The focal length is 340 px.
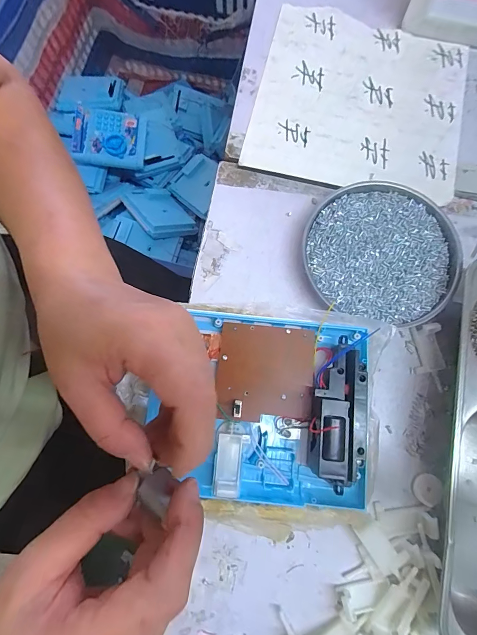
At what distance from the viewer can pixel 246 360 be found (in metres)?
0.262

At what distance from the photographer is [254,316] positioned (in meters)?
0.268

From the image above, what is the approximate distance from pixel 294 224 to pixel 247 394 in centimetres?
17.5

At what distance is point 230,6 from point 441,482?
45.18 inches

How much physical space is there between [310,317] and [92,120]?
0.796 m

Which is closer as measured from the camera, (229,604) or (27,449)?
(229,604)

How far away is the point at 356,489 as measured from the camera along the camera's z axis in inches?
9.51

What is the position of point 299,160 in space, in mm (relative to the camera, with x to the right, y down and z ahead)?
(61, -156, 335)

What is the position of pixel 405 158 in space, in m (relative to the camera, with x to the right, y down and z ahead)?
(0.167, -0.160, 0.338)

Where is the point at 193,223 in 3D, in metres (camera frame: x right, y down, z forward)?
(-0.110, -0.230, 0.821)

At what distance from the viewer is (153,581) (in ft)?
0.434

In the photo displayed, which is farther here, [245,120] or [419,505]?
[245,120]

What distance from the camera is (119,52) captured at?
3.551 ft

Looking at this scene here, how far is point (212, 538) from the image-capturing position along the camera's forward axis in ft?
0.879

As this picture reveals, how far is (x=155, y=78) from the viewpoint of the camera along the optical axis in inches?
45.01

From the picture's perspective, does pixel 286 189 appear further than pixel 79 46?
No

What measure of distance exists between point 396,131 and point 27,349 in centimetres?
42.0

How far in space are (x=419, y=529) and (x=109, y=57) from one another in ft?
4.893

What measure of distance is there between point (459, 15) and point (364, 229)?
0.276 meters

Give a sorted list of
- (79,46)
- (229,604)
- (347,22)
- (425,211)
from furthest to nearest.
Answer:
(79,46) > (347,22) > (425,211) > (229,604)

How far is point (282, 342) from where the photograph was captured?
0.873 ft

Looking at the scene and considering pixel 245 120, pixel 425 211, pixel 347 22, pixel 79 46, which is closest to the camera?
pixel 425 211

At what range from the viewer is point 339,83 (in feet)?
1.187
